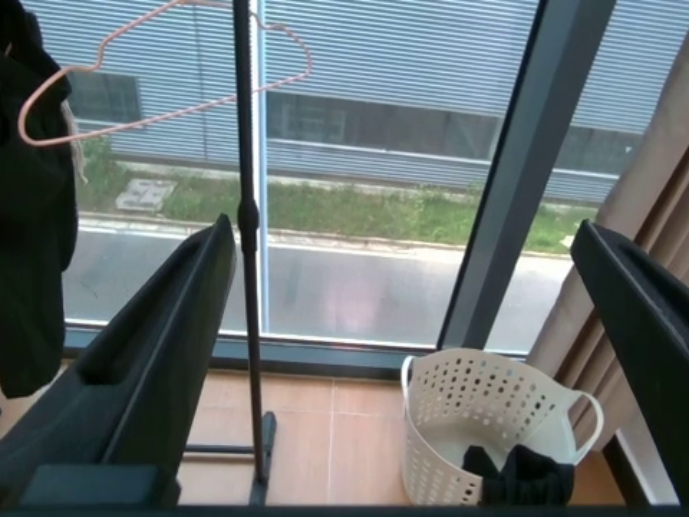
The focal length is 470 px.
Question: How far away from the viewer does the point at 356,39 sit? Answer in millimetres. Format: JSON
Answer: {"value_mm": 876}

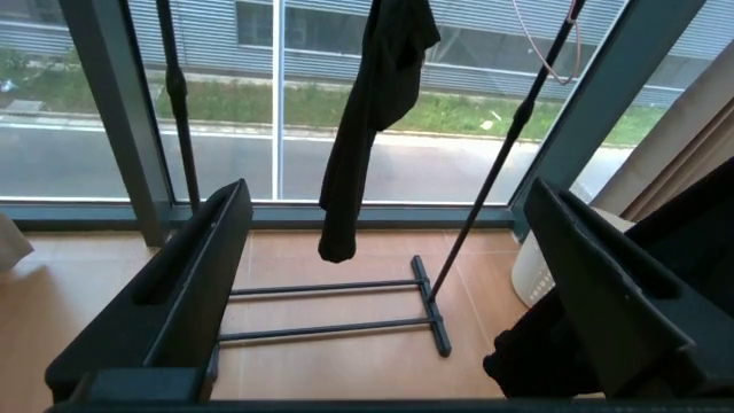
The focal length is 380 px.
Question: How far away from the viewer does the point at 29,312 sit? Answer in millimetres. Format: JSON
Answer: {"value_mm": 1156}

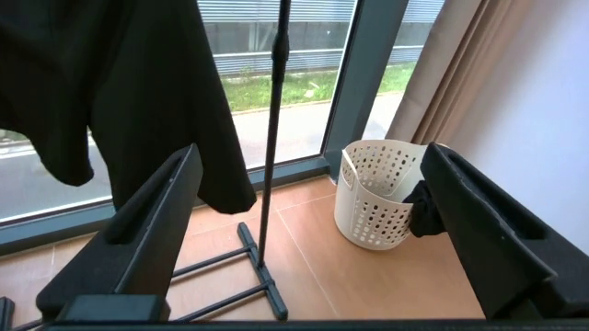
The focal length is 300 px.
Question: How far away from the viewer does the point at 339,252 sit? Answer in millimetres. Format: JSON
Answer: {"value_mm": 1241}

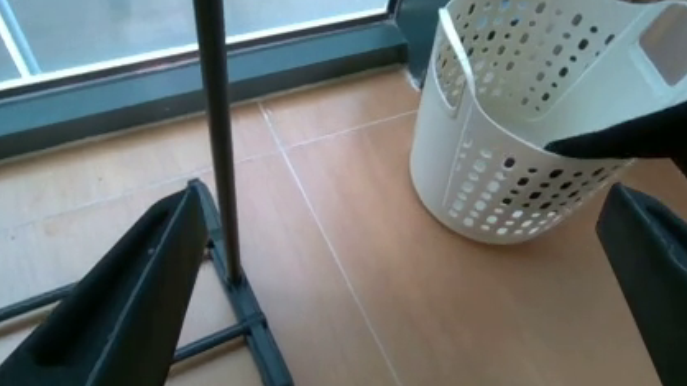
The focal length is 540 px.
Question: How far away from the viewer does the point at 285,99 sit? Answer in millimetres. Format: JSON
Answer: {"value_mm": 1187}

